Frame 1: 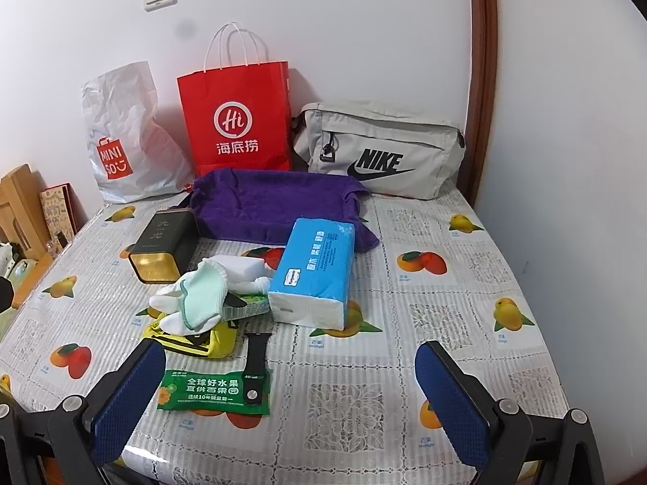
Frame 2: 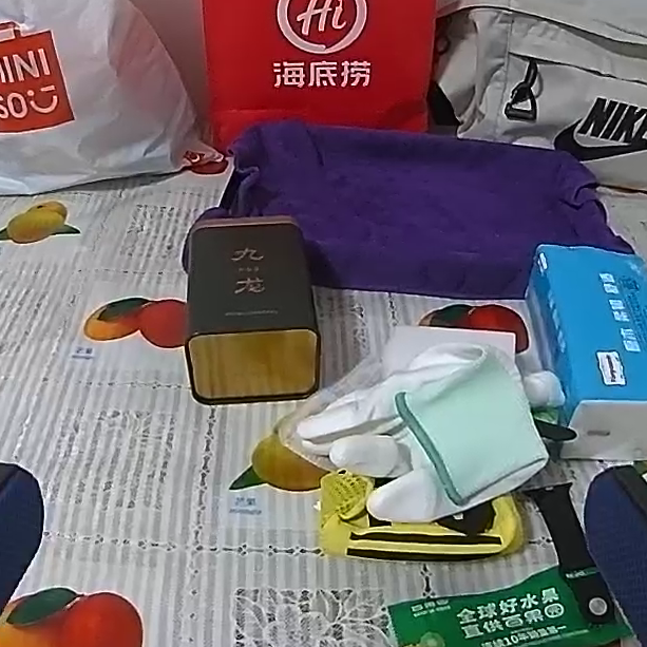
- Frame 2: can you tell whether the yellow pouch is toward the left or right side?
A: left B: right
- B
